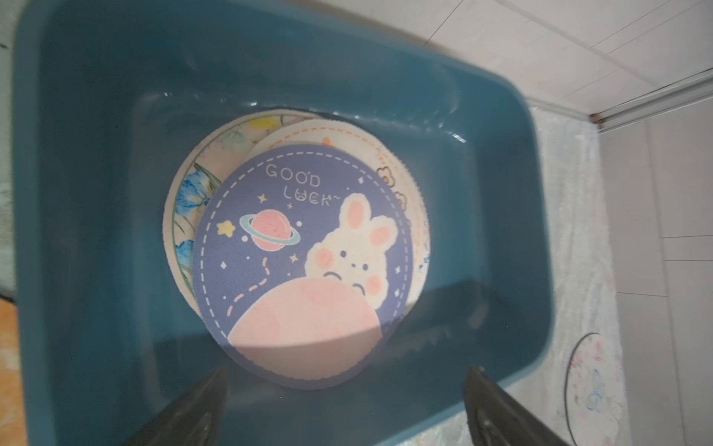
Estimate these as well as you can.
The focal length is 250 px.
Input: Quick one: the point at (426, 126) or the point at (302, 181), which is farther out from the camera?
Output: The point at (426, 126)
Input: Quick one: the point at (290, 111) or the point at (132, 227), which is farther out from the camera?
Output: The point at (290, 111)
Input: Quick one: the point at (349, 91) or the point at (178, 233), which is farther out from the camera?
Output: The point at (349, 91)
